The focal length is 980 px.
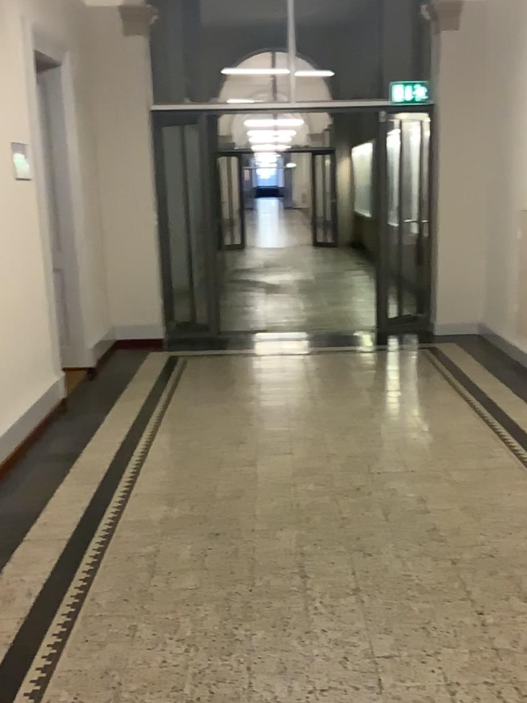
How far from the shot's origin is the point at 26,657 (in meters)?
3.17

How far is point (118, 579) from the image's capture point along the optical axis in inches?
149

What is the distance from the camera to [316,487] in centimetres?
479

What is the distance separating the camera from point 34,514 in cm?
454

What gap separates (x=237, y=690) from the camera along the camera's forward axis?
2.91 metres

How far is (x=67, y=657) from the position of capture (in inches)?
125

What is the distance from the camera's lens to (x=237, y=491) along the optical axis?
476 cm

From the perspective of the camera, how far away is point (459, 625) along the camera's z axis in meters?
3.29

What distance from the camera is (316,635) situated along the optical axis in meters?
3.26
